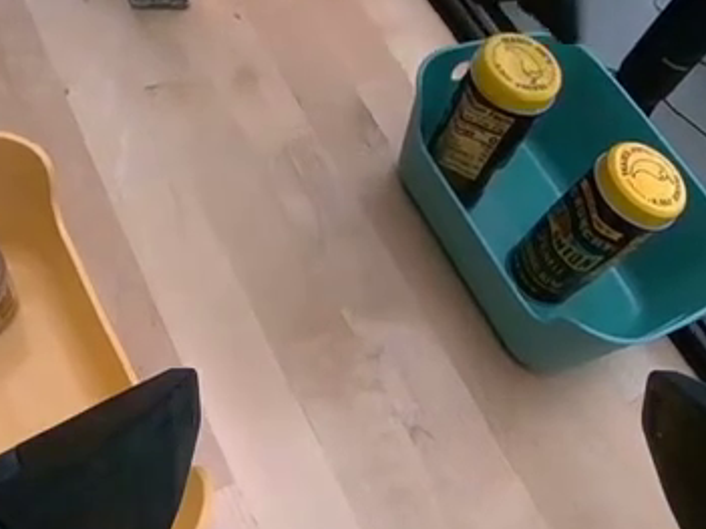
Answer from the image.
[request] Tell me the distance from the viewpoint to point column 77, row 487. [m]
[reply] 0.070 m from the camera.
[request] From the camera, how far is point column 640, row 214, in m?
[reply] Roughly 0.328 m from the viewpoint.
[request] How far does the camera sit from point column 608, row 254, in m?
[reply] I'd say 0.362 m.
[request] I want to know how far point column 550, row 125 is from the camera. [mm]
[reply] Estimated at 464 mm.
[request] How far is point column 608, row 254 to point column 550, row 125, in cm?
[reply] Around 13.8 cm.
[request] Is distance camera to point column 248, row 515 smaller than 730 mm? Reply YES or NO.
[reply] YES
